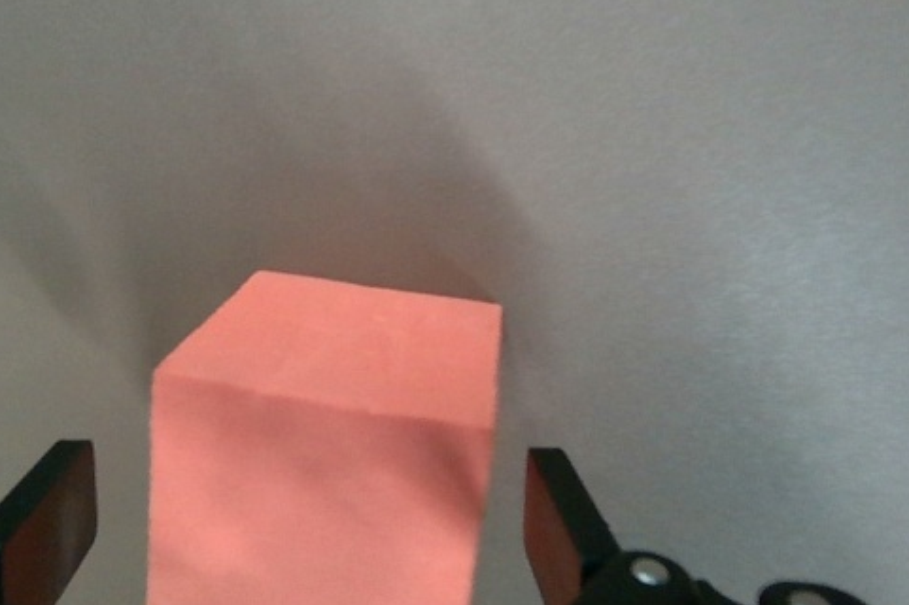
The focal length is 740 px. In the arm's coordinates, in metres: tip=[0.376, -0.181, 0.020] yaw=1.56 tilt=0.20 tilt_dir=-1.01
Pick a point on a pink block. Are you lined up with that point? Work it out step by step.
Pink block: at (324, 413)
Going straight down, the gripper lands at: (311, 485)
Offset right in the picture ~ 0.010 m
Offset up in the picture ~ 0.033 m
Picture right, in the arm's axes = (cos(yaw), sin(yaw)) = (cos(1.56), sin(1.56)) = (0.011, 1.000)
Picture up, in the arm's axes = (-sin(yaw), cos(yaw)) = (-1.000, 0.011)
Move = offset right * picture right + offset up * picture up = 0.010 * (0.011, 1.000) + 0.033 * (-1.000, 0.011) = (-0.033, 0.010) m
New position = tip + move = (0.376, -0.181) + (-0.033, 0.010) = (0.343, -0.171) m
Distance to move = sqrt((-0.033)**2 + 0.010**2) = 0.034 m
Lined up (within 0.02 m)? 0.034 >= 0.02, so no
